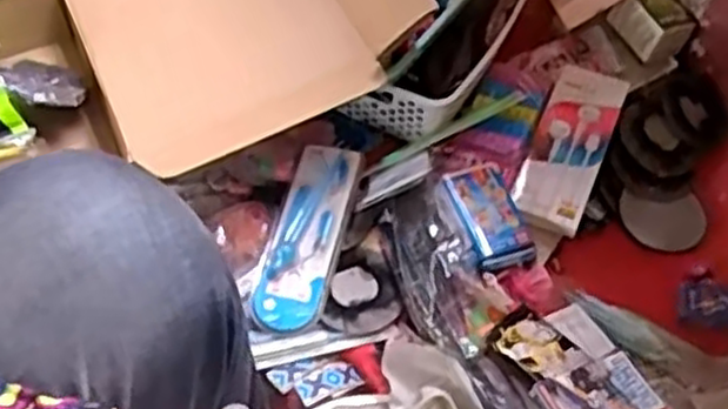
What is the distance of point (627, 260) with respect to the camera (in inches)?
35.42

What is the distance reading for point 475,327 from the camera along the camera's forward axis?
0.837 m

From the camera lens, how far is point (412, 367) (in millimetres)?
754

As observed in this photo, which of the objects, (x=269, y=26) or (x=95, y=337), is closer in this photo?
(x=95, y=337)

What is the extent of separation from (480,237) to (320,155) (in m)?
0.195

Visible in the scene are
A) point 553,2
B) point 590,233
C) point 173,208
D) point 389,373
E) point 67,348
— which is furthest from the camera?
point 553,2

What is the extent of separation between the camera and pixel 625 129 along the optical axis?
0.948 metres

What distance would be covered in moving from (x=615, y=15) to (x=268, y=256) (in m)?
0.490

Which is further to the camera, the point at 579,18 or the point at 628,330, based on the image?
the point at 579,18

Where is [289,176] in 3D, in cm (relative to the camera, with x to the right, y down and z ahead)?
(-7.7, -2.9, 89.9)

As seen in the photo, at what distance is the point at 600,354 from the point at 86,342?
570 millimetres

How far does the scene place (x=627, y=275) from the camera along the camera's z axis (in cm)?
89.0

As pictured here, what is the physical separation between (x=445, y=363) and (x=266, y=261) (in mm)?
207

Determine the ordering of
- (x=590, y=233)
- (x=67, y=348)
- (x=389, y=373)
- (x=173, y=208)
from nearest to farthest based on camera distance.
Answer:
(x=67, y=348), (x=173, y=208), (x=389, y=373), (x=590, y=233)

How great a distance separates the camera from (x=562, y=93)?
959 mm

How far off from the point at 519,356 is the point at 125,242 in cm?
51.7

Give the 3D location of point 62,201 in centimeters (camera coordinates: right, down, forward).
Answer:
(-12.6, -0.1, 36.2)

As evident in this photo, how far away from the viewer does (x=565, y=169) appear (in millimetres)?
897

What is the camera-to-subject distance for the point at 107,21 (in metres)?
1.019

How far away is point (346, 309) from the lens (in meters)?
0.827

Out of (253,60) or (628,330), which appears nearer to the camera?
(628,330)

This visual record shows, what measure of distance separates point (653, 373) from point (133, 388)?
59.3 centimetres

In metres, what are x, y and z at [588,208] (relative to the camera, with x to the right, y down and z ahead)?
(0.238, 0.004, 0.907)
